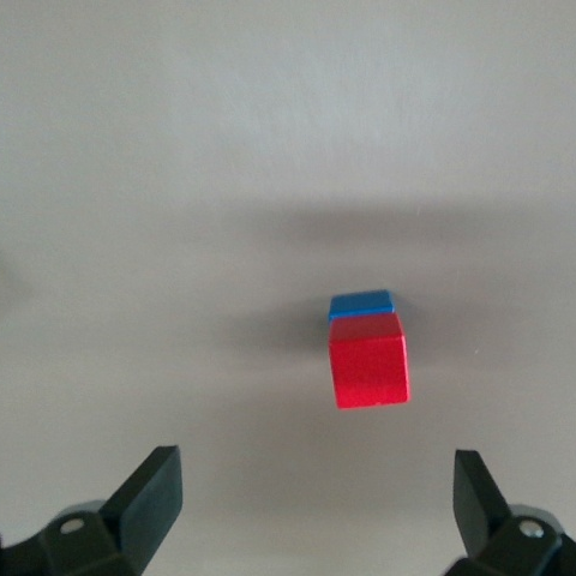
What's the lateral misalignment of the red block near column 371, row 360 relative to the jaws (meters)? In the left-right direction, the red block near column 371, row 360 is displaced from the claw by 0.024 meters to the right.
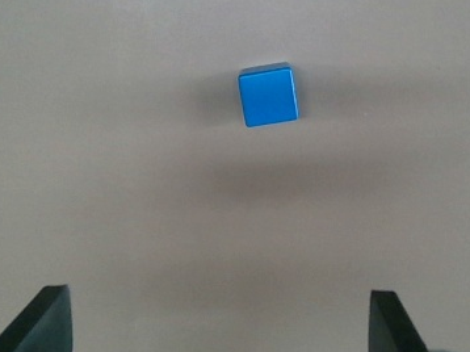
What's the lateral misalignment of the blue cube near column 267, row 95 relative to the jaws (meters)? In the left-right direction, the blue cube near column 267, row 95 is displaced from the claw by 0.022 meters to the right.
